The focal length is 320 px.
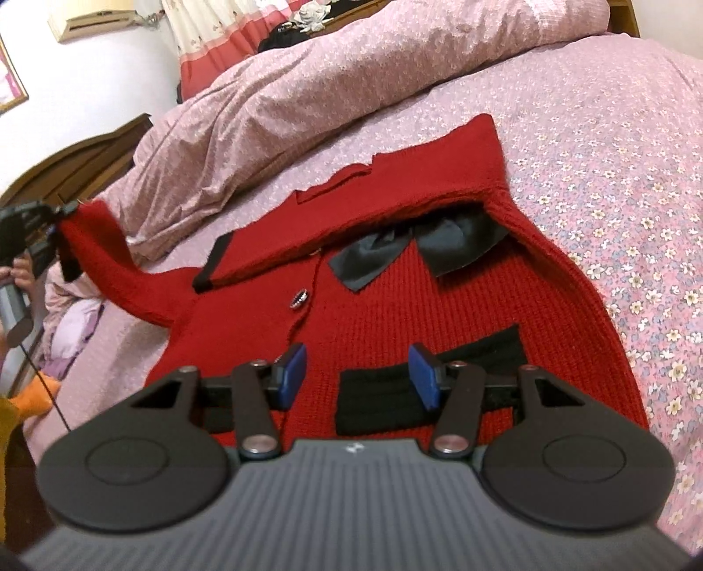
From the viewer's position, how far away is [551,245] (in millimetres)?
177

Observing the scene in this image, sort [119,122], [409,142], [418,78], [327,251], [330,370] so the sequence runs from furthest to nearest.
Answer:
[119,122] → [418,78] → [409,142] → [327,251] → [330,370]

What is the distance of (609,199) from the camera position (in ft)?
0.668

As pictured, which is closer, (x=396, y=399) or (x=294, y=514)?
(x=294, y=514)

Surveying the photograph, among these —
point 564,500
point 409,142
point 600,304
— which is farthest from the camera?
point 409,142

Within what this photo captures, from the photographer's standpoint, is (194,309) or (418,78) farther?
(418,78)

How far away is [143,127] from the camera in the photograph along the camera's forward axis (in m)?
1.707

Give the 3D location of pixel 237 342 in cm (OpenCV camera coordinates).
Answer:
(-11.4, 6.8, 30.4)

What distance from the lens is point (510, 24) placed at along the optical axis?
0.470 meters

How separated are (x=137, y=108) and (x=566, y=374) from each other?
104.36 inches

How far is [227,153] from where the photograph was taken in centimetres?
60.9

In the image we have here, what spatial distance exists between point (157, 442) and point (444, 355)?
0.164m

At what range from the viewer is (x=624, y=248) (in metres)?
0.170

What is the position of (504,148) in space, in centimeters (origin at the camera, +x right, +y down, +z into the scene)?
(16.6, -13.8, 31.9)

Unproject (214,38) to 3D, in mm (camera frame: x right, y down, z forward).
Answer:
(-1131, -1898, 1982)

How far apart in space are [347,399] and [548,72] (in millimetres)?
577

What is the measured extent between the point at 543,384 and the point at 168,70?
3.161 meters

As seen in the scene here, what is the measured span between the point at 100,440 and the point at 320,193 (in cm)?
44.2

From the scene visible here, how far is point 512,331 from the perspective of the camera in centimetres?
17.5

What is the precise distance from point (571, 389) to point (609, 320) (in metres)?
0.098

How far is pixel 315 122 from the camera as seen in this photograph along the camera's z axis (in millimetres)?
579

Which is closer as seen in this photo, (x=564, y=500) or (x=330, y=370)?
(x=564, y=500)

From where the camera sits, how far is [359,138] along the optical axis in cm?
56.1
